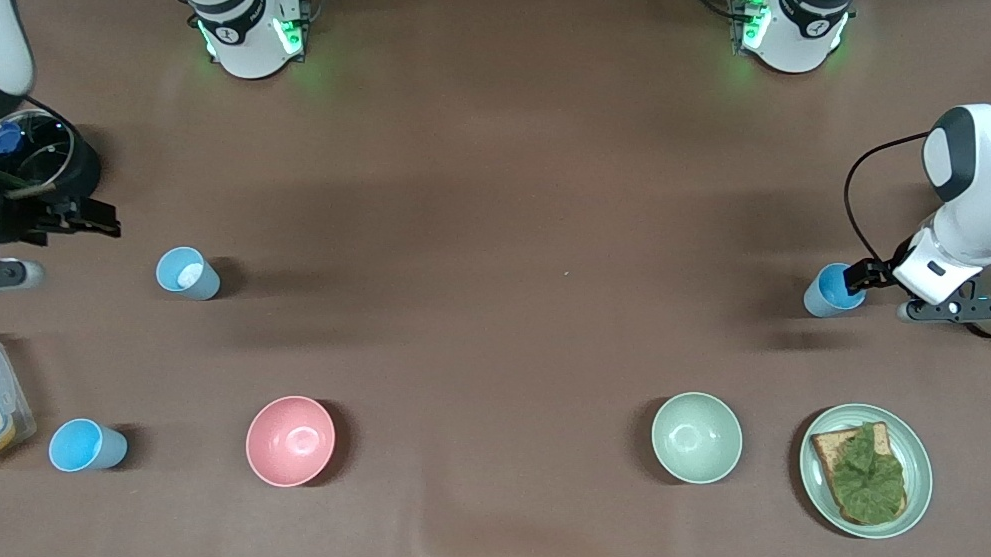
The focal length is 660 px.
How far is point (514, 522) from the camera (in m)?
0.987
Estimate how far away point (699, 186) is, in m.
1.180
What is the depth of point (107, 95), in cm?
127.6
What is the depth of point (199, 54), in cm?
129.7
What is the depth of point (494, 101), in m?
1.238
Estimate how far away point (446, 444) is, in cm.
103.1
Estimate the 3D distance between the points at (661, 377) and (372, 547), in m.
0.515
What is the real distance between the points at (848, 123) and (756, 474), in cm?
67.1
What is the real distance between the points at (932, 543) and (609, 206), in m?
0.712
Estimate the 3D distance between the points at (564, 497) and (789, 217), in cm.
62.0
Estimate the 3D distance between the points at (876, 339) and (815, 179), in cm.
29.9
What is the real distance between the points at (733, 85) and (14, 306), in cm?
134.5
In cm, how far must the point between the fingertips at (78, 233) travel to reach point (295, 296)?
37.1
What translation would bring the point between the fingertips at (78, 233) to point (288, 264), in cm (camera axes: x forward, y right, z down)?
34.9, 13.3, 2.9
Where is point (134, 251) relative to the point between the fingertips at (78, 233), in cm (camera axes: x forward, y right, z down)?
36.1, -14.2, 0.6
